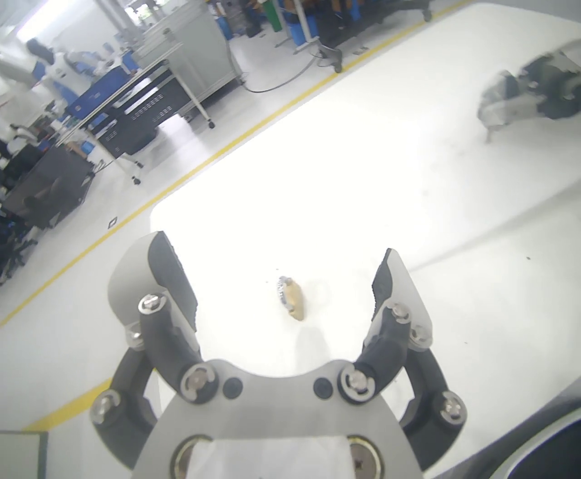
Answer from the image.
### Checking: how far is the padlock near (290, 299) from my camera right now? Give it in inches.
Somewhere near 9.7 inches.

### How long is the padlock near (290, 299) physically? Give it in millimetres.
56 millimetres or so.

